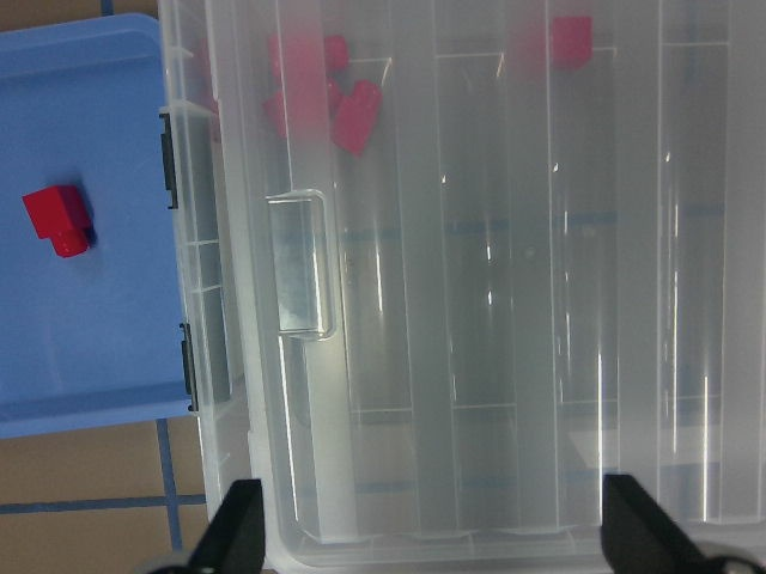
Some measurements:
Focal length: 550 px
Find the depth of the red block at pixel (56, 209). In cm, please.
The camera is 45.4 cm from the red block at pixel (56, 209).
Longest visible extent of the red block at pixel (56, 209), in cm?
About 5.8 cm, I think.
